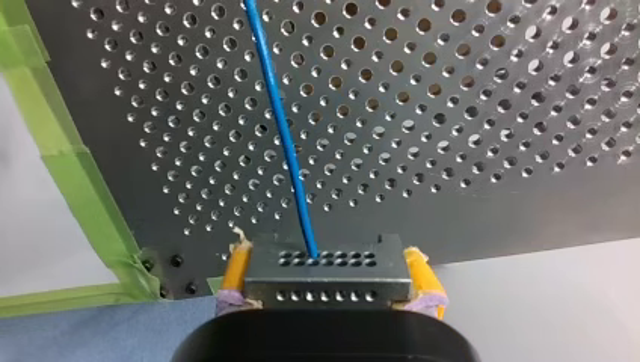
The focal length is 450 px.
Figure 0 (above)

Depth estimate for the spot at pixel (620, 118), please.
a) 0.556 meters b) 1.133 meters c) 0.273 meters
c
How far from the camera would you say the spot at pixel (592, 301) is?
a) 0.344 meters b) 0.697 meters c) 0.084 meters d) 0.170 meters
a
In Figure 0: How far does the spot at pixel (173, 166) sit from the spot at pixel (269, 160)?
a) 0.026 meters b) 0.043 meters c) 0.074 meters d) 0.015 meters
c
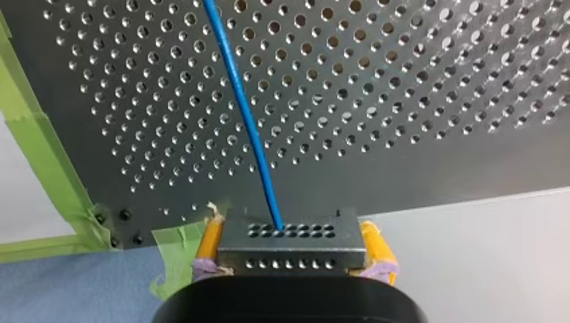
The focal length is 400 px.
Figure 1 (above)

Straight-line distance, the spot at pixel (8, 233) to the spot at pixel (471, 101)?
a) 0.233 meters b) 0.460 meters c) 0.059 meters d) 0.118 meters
b
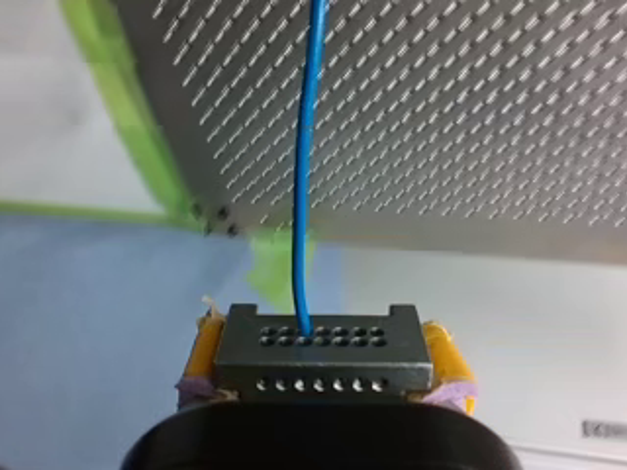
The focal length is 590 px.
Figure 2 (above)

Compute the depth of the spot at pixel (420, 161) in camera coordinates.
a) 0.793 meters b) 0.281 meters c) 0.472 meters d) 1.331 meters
c
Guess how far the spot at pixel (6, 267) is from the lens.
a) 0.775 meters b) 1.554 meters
a
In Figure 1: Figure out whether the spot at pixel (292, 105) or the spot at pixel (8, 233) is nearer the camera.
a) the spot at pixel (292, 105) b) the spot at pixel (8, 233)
a
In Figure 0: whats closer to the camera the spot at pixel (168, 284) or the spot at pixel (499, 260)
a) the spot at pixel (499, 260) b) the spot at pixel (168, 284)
a
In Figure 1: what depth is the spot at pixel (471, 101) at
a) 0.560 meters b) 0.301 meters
b
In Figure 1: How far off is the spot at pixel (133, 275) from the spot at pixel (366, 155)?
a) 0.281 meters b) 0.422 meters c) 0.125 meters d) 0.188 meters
a
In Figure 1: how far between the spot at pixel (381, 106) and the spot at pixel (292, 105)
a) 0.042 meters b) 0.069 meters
b
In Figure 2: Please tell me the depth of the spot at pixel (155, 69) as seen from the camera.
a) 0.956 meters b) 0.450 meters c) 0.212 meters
b
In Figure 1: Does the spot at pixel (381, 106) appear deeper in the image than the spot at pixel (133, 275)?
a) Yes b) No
b
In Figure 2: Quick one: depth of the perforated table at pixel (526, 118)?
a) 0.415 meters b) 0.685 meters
a
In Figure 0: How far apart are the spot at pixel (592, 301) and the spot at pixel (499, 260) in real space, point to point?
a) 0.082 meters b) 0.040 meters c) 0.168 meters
a
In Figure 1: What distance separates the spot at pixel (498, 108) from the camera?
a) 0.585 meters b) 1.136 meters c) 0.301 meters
c
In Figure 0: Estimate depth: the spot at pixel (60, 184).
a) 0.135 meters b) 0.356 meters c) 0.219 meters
b
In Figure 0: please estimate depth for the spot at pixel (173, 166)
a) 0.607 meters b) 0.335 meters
b
